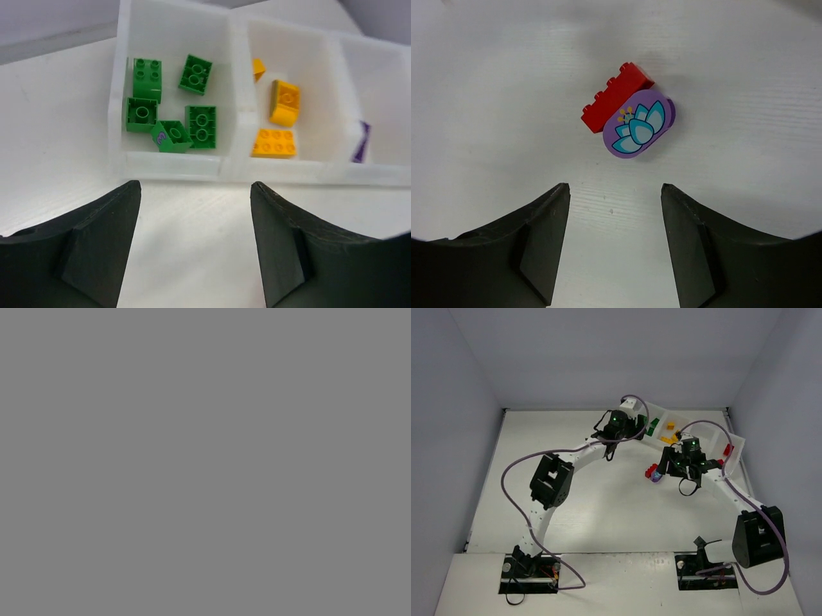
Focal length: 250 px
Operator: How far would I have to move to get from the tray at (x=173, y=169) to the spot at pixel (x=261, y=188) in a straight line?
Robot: approx. 12.3cm
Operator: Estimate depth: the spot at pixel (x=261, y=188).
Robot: approx. 12.8cm
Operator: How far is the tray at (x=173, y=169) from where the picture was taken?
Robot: approx. 23.7cm
